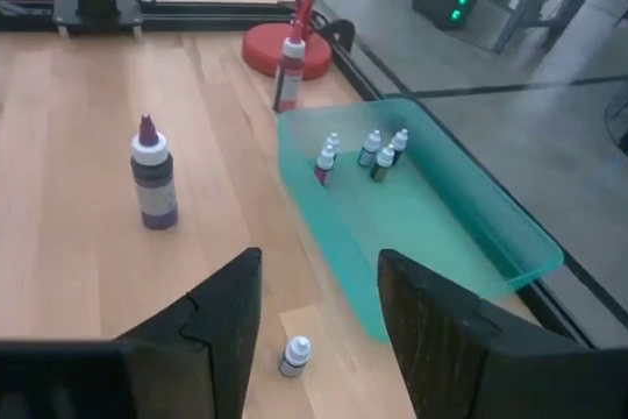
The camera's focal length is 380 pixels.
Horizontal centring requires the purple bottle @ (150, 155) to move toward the right.
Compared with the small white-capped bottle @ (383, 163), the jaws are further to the left in the image.
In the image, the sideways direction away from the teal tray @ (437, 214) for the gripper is left.
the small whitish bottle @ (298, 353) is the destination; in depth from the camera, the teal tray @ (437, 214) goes closer
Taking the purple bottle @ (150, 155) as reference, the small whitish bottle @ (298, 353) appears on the right side in the photo.
